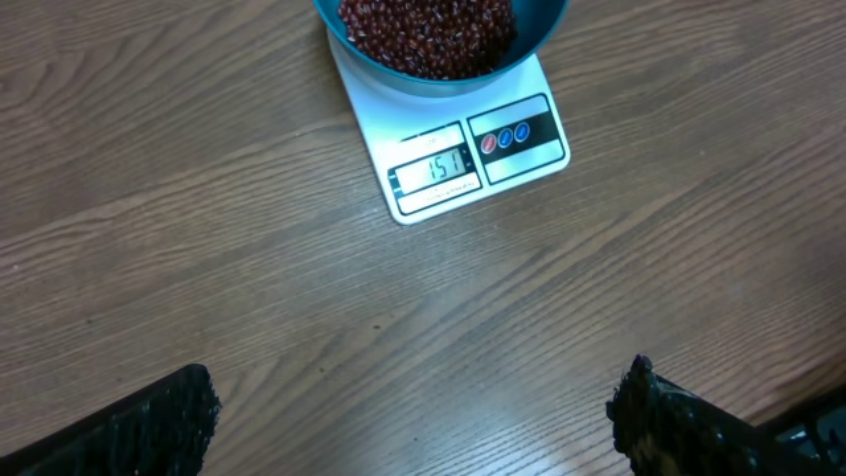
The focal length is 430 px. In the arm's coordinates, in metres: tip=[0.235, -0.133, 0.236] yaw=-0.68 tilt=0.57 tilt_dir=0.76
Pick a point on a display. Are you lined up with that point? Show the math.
Display: at (436, 169)
Where the gripper would land: (395, 316)
Offset right in the picture ≈ 0.030 m
Offset up in the picture ≈ 0.113 m
Picture right, in the arm's axes = (cos(yaw), sin(yaw)) = (cos(-0.68), sin(-0.68)) = (0.778, -0.629)
Picture up, in the arm's axes = (-sin(yaw), cos(yaw)) = (0.629, 0.778)
Move = offset right × picture right + offset up × picture up = 0.030 × (0.778, -0.629) + 0.113 × (0.629, 0.778) = (0.094, 0.069) m
Goal = tip + move = (0.235, -0.133) + (0.094, 0.069) = (0.329, -0.064) m
Distance to move = √(0.094² + 0.069²) = 0.117 m
Lined up (within 0.02 m)? 0.117 ≥ 0.02, so no
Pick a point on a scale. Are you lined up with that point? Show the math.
Scale: at (459, 147)
Where the gripper would land: (395, 316)
Offset right in the picture ≈ 0.047 m
Offset up in the picture ≈ 0.131 m
Picture right, in the arm's axes = (cos(yaw), sin(yaw)) = (cos(-0.68), sin(-0.68)) = (0.778, -0.629)
Picture up, in the arm's axes = (-sin(yaw), cos(yaw)) = (0.629, 0.778)
Move = offset right × picture right + offset up × picture up = 0.047 × (0.778, -0.629) + 0.131 × (0.629, 0.778) = (0.119, 0.072) m
Goal = tip + move = (0.235, -0.133) + (0.119, 0.072) = (0.354, -0.061) m
Distance to move = √(0.119² + 0.072²) = 0.139 m
Lined up (within 0.02 m)? 0.139 ≥ 0.02, so no
